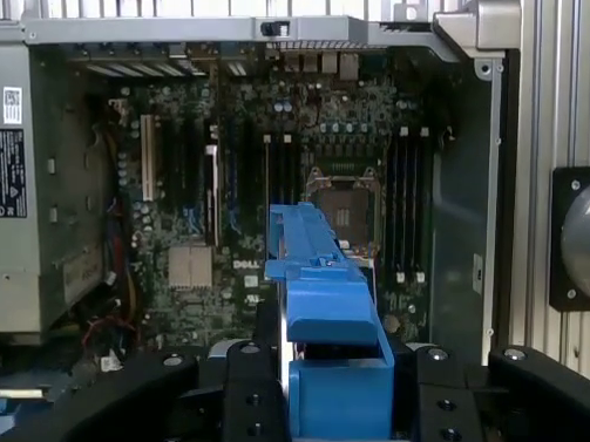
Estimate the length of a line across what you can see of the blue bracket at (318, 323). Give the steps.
Real size ≈ 2.2 cm
Edge pixels: (286, 329), (376, 314)
Size in the image = √((376 - 286)² + (329 - 314)²) = 91 px
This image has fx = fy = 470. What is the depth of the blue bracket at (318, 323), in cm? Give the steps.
Depth = focal length × real size / size in the image = 470 × 2.2 / 91 = 11.4 cm
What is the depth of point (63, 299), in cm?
38.0
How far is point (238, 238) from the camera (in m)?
0.484
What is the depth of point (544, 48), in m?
0.482
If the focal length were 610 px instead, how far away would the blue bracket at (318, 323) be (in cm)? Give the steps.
Depth = focal length × real size / size in the image = 610 × 2.2 / 91 = 14.7 cm
